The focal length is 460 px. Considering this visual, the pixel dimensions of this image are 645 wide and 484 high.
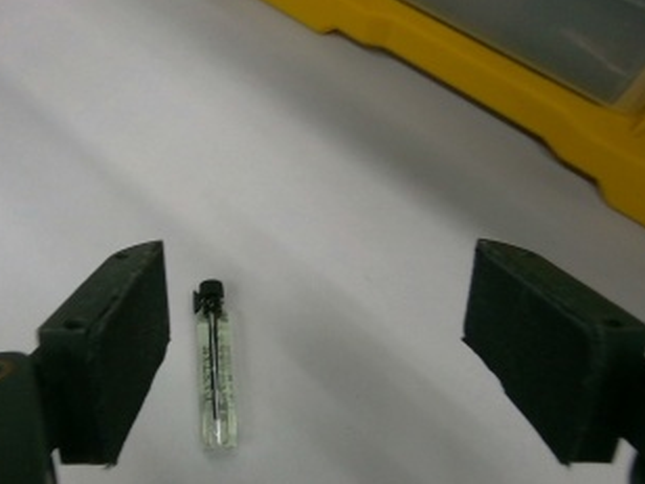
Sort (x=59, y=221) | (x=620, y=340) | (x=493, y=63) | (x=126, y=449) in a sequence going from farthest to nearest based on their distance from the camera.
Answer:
(x=493, y=63) → (x=59, y=221) → (x=126, y=449) → (x=620, y=340)

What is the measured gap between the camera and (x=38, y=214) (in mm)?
158

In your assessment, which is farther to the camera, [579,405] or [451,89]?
[451,89]

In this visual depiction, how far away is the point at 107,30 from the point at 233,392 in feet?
0.582

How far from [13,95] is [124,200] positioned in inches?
3.02

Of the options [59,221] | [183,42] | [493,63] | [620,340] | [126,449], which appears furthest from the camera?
[183,42]

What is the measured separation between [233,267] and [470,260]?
0.084 m

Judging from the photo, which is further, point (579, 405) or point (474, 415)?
point (474, 415)

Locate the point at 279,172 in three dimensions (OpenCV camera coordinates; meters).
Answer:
(-0.017, -0.027, 0.176)

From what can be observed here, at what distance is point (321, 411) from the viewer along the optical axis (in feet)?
0.451

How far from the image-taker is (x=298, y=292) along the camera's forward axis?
15.4 centimetres

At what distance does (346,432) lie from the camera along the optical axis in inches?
5.34

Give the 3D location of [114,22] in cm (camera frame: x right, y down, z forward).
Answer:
(-9.9, -10.5, 20.7)

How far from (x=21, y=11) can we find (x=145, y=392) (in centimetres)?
21.7

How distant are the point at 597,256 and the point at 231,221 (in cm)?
13.2

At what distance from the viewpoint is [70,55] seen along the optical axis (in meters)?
0.195

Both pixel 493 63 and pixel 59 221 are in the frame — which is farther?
pixel 493 63

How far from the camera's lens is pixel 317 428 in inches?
5.33

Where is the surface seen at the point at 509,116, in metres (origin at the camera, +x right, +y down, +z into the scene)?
(0.073, -0.049, 0.186)

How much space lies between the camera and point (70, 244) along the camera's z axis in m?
0.154

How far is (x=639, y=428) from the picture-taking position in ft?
0.229

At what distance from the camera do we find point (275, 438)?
13.3 cm

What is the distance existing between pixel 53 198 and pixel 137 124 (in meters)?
0.044
